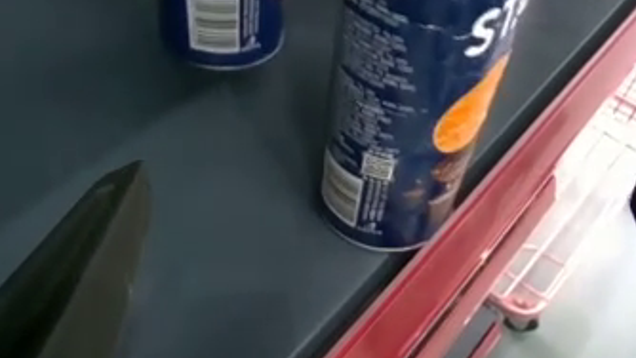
the spot at (x=238, y=101) to the spot at (x=35, y=267) dist (centimetres) ... 25
more remote of the spot at (x=343, y=299) and the spot at (x=35, y=267) ... spot at (x=343, y=299)
the spot at (x=463, y=88) camera depth (centimetres) ... 22
